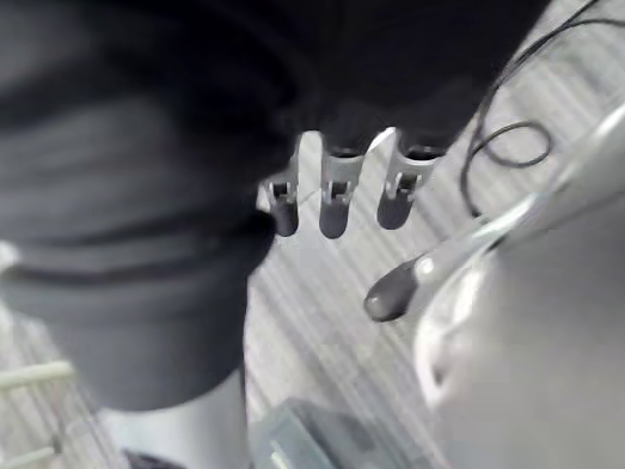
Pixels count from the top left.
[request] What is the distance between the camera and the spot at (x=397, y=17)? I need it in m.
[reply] Approximately 0.059 m.
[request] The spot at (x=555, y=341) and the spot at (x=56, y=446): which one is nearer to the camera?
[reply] The closer one is the spot at (x=555, y=341).
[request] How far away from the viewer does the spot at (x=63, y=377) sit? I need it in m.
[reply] Maybe 0.832 m.
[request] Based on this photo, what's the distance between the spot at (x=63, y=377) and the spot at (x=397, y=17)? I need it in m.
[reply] The distance is about 1.049 m.
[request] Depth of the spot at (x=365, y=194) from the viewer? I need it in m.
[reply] That's 0.607 m.
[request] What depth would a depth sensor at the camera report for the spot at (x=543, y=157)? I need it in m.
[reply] Approximately 0.525 m.
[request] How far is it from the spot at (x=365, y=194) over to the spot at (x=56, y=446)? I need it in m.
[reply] Around 0.947 m, point to point.
